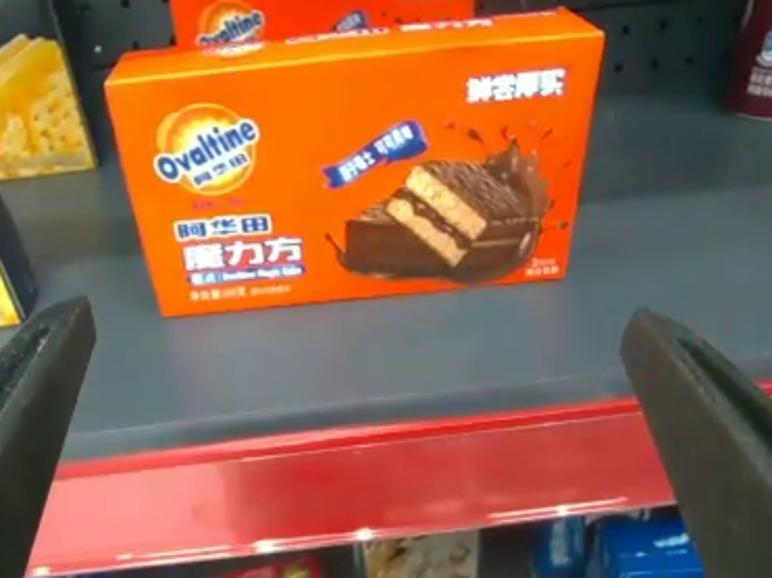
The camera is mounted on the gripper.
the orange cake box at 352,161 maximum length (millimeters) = 167
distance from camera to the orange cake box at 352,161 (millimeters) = 249
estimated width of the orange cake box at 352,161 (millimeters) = 98
